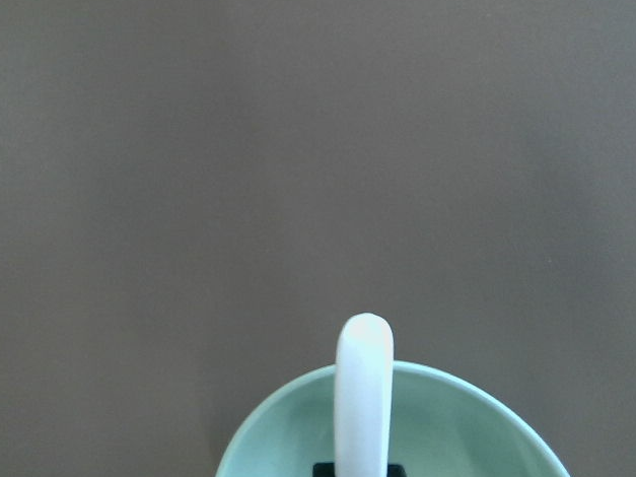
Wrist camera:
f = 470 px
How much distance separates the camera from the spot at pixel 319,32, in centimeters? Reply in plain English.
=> The depth of the spot at pixel 319,32 is 23.4 centimeters.
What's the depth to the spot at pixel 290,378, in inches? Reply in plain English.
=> From the viewpoint of this photo, the spot at pixel 290,378 is 9.1 inches away.
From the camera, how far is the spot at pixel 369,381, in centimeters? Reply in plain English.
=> The distance from the camera to the spot at pixel 369,381 is 14.0 centimeters.
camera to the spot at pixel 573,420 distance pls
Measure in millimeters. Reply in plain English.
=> The estimated depth of the spot at pixel 573,420 from the camera is 200 millimeters.
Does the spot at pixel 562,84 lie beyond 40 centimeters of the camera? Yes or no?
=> No
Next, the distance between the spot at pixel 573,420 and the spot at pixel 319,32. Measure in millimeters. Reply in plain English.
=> The straight-line distance between the spot at pixel 573,420 and the spot at pixel 319,32 is 213 millimeters.
